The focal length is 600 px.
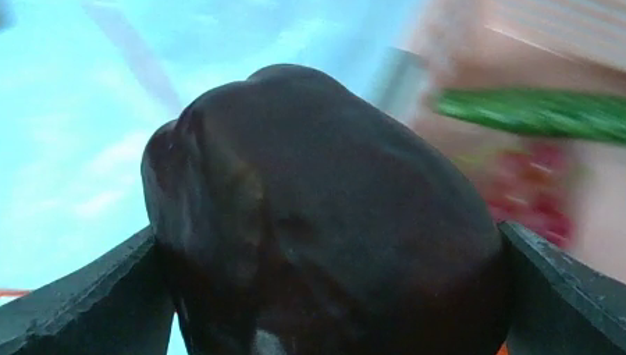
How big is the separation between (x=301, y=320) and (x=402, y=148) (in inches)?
1.55

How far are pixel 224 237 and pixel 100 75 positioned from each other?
0.383m

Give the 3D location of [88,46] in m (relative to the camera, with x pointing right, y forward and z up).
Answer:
(-0.170, 0.458, 0.099)

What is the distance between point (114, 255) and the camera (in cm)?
11.5

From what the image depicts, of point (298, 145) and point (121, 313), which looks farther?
point (298, 145)

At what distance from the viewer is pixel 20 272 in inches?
17.61

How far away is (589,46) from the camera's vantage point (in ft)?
1.035

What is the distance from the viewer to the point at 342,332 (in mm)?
98

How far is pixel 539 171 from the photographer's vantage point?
0.309 metres

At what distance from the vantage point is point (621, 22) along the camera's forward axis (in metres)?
0.278

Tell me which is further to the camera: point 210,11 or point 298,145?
point 210,11

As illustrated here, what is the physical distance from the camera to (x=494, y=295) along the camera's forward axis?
0.365 ft

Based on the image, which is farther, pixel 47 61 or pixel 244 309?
pixel 47 61

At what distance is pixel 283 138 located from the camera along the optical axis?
111 mm

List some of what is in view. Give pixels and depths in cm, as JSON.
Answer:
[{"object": "glossy dark round fruit", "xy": [331, 261], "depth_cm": 10.0}]

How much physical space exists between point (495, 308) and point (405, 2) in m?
0.307

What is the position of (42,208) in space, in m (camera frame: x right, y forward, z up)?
(-0.199, 0.449, -0.022)

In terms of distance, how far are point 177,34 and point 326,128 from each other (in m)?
0.349
